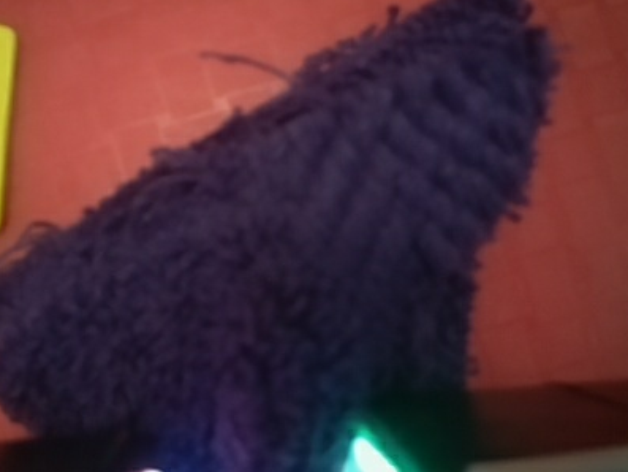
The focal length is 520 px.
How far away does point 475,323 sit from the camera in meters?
0.080

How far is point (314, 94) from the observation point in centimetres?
8.2

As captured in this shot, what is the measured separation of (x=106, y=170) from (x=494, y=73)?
6.2 cm

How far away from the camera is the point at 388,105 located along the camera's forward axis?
0.270ft

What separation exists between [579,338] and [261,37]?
2.67 inches

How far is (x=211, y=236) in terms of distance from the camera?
77mm

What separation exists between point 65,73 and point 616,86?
0.087 metres

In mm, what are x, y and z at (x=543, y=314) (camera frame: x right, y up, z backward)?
(35, -12, -82)

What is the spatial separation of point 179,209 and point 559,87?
0.206 ft

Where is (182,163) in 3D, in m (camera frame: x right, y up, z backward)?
(-0.020, 0.011, -0.078)

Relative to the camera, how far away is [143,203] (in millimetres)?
77

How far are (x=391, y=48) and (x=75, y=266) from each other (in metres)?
0.059

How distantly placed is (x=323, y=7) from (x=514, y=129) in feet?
0.116

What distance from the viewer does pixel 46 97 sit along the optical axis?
0.077 meters

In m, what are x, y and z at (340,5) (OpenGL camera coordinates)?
(0.004, 0.036, -0.084)

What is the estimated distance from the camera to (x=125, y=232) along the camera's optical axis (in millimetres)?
76

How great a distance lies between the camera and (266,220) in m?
0.078

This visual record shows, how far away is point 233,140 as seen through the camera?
80mm
